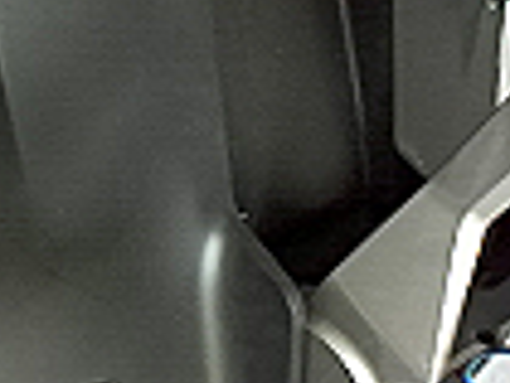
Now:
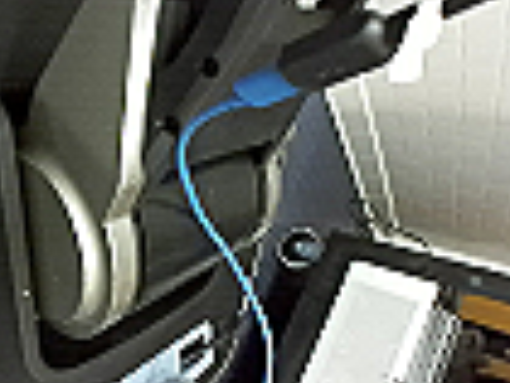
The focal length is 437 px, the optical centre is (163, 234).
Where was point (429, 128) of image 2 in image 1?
out of view
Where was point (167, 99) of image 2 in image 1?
[486, 315]
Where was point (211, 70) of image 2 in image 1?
out of view
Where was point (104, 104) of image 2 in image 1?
[414, 311]
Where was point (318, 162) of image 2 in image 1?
hidden
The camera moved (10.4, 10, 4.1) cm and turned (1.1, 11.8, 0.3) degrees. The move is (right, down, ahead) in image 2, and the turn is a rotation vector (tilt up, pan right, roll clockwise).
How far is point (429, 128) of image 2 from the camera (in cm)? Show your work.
Same point in image 1: out of view, so can't triangulate
Depth by eye: about 127.2 cm
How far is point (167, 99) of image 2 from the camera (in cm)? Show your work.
Same point in image 1: (486, 315)
Lens distortion: small
With the camera's turn undone = (486, 315) rotated by (-1.1, -11.8, -0.3) degrees = (365, 313)
Disparity in y = 313 - 99 = 214 px
Pixels from centre = 313 - 234 = 79 px
Depth = (focal length * move down - pixels from centre * move ahead) / disparity = (437 * 10 - 79 * 4.1) / 214 = (4370 - 323.9) / 214 = 4046.1 / 214 = 18.9 cm
